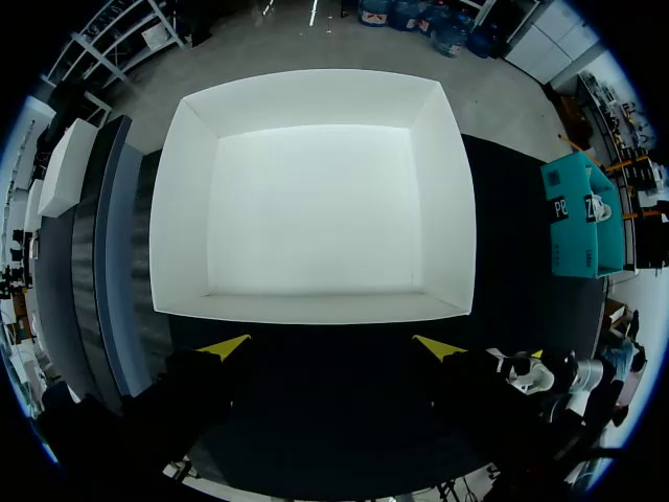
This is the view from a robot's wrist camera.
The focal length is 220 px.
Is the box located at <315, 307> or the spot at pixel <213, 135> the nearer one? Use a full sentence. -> Of the box located at <315, 307> and the spot at pixel <213, 135>, the shallower in depth is the box located at <315, 307>.
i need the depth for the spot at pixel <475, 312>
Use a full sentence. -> The spot at pixel <475, 312> has a depth from the camera of 349 millimetres.
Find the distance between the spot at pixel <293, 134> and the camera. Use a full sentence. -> From the viewpoint of this photo, the spot at pixel <293, 134> is 346 millimetres away.
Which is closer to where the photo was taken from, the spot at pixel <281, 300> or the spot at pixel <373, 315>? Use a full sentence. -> Checking the spot at pixel <281, 300> against the spot at pixel <373, 315>, the one with less depth is the spot at pixel <373, 315>.
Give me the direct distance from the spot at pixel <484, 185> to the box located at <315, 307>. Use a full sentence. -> Measured point to point, the spot at pixel <484, 185> and the box located at <315, 307> are 395 millimetres apart.
